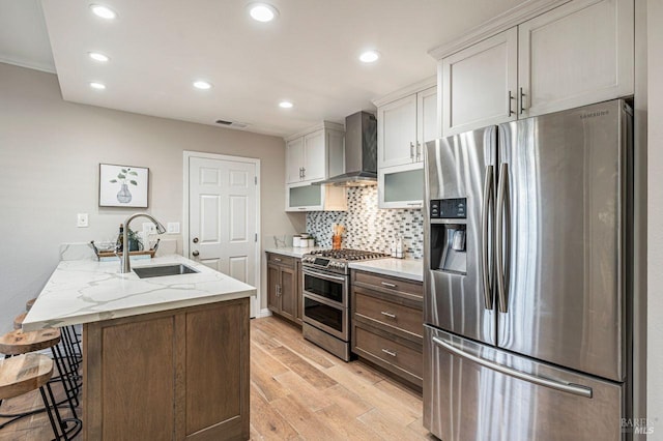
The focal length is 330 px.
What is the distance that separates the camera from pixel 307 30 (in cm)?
194

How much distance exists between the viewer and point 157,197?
3.61 meters

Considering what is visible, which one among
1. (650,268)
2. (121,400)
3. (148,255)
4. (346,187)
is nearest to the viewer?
(650,268)

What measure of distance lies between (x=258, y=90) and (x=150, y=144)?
5.02 feet

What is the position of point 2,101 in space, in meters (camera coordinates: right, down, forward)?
(-2.85, -1.03, 2.83)

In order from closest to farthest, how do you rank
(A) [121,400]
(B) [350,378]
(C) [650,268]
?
(C) [650,268] < (A) [121,400] < (B) [350,378]

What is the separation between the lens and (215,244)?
399cm

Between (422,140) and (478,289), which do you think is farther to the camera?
(422,140)

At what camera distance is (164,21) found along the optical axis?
1.85m

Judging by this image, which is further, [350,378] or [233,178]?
[233,178]

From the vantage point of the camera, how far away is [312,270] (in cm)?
338

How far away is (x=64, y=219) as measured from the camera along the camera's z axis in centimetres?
310

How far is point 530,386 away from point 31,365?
2315 mm

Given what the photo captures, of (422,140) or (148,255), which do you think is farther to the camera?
(148,255)

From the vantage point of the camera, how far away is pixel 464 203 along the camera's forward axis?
1771 mm

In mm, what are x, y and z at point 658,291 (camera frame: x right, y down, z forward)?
(1211, 263, 1211)

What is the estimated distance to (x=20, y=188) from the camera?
2896 millimetres

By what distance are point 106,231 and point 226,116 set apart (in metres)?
1.71

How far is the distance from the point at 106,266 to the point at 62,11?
1.79 metres

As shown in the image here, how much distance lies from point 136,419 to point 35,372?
19.2 inches

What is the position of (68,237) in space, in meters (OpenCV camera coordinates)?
(-2.51, 0.16, 3.12)

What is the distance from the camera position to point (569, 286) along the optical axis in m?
1.39

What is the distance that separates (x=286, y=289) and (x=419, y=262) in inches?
67.9
